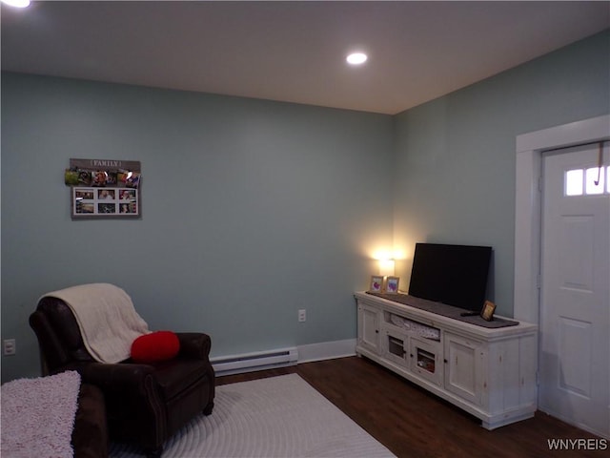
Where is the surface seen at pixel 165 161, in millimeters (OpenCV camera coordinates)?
(-1210, -582, 3402)

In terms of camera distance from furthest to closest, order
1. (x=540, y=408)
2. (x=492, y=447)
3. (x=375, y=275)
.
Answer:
(x=375, y=275), (x=540, y=408), (x=492, y=447)

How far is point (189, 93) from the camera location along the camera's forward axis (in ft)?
11.4

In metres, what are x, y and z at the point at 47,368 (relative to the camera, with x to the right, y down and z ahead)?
(-1.61, 0.87, 2.45)

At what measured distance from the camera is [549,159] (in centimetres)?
277

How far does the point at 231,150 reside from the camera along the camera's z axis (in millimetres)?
3617

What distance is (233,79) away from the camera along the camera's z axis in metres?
3.19

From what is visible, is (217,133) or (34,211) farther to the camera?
(217,133)

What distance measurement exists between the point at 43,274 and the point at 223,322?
58.6 inches

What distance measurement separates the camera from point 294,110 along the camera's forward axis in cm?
385

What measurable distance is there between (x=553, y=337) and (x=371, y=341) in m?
1.60

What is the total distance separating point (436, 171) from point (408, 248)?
85 centimetres

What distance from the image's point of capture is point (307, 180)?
391cm

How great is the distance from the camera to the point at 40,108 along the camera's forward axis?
9.98 feet

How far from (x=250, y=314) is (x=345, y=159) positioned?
1.82 metres

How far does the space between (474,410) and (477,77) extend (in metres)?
2.52

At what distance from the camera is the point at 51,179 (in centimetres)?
306

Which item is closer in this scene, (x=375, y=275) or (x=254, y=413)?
(x=254, y=413)

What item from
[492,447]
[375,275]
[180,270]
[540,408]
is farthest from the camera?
[375,275]

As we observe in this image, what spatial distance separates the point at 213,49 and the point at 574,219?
2.67 m

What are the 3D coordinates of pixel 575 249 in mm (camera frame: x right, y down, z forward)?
(1804, 137, 2621)

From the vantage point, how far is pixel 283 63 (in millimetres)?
2859

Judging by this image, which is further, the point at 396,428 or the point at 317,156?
the point at 317,156
